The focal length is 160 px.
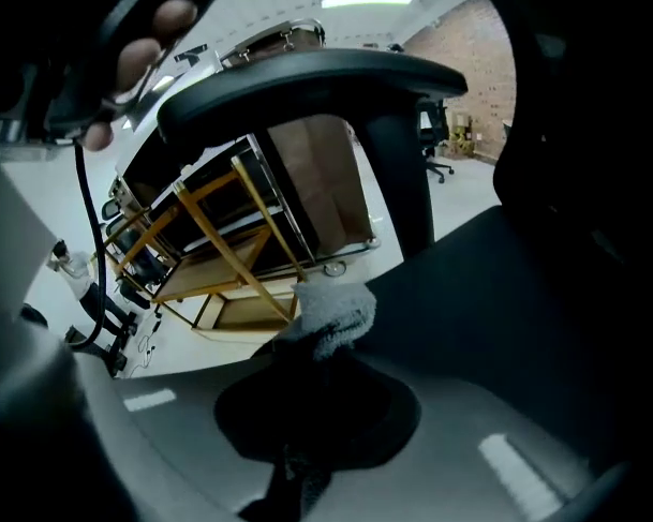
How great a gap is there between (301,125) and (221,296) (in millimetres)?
1064

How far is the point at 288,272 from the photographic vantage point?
2.400ft

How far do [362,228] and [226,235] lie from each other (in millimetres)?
635

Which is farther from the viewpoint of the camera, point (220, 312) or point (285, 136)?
point (220, 312)

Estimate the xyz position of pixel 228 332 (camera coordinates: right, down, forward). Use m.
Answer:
(-0.469, 0.344, 0.667)

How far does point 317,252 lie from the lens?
76.8 cm

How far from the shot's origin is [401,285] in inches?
5.32

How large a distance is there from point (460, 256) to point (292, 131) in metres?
0.565

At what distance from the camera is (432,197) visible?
1435mm

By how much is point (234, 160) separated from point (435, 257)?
53.0 cm

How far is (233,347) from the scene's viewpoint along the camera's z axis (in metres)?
0.734

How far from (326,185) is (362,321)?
0.583 metres

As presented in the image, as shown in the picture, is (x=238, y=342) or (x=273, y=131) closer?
(x=273, y=131)

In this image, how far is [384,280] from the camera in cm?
14.5

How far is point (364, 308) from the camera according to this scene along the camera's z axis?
0.106 m

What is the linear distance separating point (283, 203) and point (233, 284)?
0.356 metres

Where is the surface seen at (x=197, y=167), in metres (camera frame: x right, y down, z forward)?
(-0.486, -0.360, 0.470)

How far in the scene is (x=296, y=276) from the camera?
733 mm

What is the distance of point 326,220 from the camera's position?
2.177 feet

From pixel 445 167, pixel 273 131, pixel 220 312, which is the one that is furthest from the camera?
pixel 445 167

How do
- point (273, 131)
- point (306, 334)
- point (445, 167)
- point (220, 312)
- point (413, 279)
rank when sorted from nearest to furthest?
1. point (306, 334)
2. point (413, 279)
3. point (273, 131)
4. point (220, 312)
5. point (445, 167)

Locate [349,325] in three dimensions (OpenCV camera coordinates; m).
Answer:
(0.015, 0.042, 0.102)

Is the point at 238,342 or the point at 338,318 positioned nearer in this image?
the point at 338,318
